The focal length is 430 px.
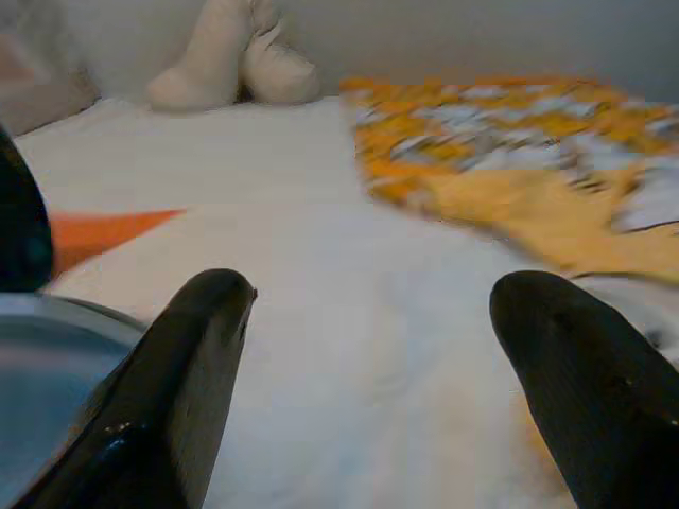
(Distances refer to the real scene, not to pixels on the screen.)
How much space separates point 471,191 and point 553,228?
4.16 inches

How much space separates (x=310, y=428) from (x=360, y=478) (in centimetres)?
4.6

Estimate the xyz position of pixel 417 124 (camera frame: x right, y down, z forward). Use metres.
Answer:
(0.161, -0.262, 0.891)

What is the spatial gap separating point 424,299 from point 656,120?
30.49 inches

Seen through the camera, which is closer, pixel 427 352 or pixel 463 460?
pixel 463 460

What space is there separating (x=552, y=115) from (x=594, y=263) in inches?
25.33

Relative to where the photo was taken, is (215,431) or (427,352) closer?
(215,431)

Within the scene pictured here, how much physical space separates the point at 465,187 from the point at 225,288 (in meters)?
0.484

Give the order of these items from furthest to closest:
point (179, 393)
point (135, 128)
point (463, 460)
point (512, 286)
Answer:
point (135, 128), point (463, 460), point (512, 286), point (179, 393)

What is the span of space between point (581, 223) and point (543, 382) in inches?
17.03

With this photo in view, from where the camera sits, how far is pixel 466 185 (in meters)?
0.537

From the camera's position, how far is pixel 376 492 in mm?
276

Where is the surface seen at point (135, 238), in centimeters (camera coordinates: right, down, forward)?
(-24.6, -1.7, 52.2)

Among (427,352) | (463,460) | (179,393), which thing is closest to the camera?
(179,393)

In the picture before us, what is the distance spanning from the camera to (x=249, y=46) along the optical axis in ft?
3.616

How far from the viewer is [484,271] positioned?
1.402 feet

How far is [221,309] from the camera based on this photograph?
0.084 metres

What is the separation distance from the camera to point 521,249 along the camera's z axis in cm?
45.4

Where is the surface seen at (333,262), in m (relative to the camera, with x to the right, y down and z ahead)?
(-0.006, 0.011, 0.462)

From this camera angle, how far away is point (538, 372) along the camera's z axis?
8.5 cm

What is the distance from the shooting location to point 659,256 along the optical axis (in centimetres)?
38.4

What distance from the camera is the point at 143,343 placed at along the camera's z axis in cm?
7.1

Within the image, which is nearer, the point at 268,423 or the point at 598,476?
the point at 598,476
